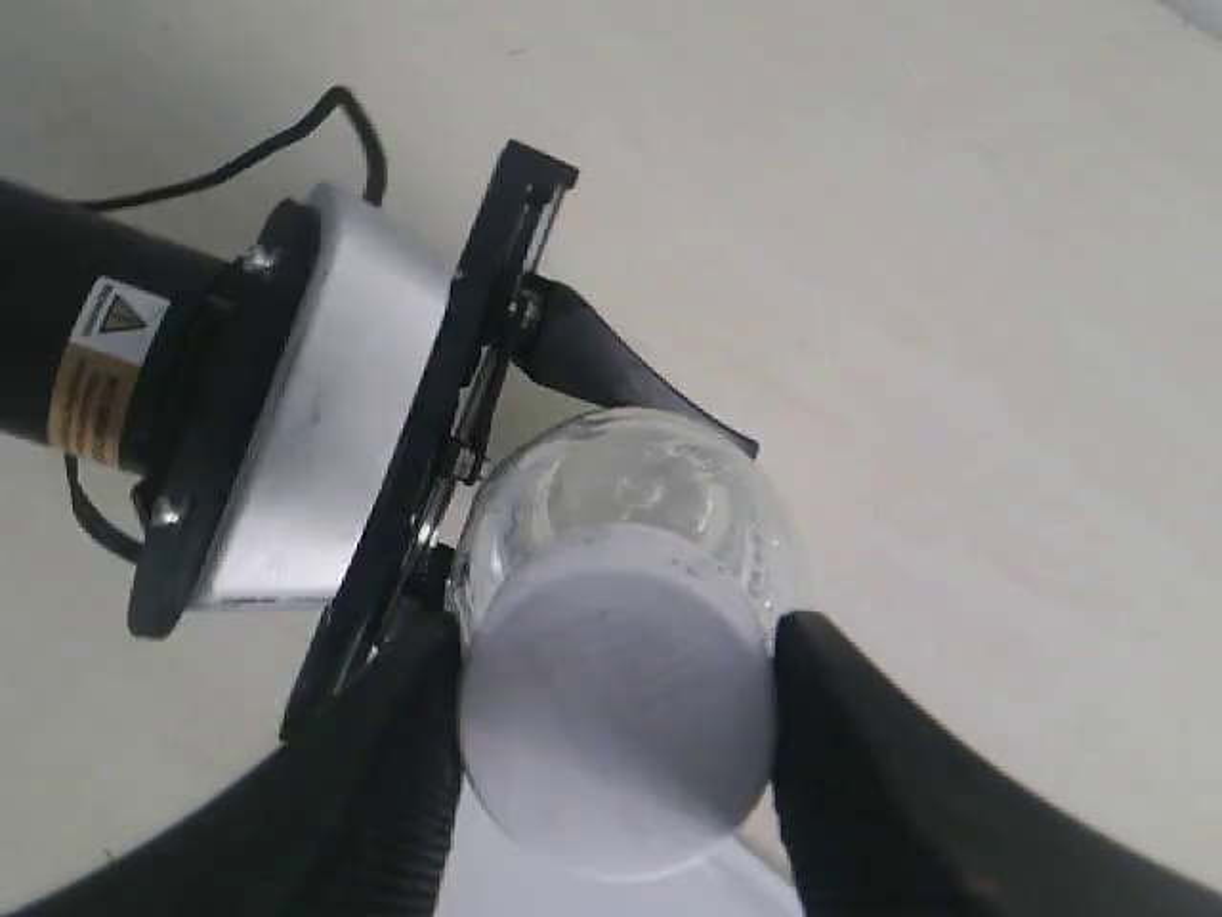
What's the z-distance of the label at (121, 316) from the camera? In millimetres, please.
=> 196 millimetres
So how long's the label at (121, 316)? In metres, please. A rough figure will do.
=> 0.04 metres
